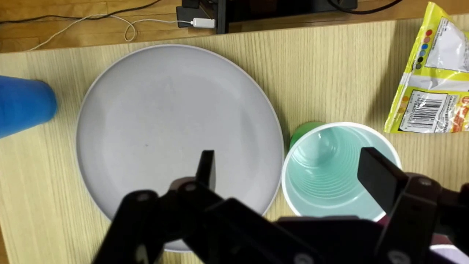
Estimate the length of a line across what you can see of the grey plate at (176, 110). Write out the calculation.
Real size: about 25.7 cm
Edge pixels: (76, 134), (280, 127)
Apparent size = sqrt((280 - 76)^2 + (134 - 127)^2) = 204 px
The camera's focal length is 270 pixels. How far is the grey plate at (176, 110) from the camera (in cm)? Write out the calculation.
Depth = focal length * real size / apparent size = 270 * 25.7 / 204 = 34.0 cm
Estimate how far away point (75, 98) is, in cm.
34.7
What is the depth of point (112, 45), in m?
0.328
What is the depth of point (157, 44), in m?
0.313
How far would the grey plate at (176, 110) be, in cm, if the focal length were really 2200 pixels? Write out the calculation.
Depth = focal length * real size / apparent size = 2200 * 25.7 / 204 = 277.2 cm
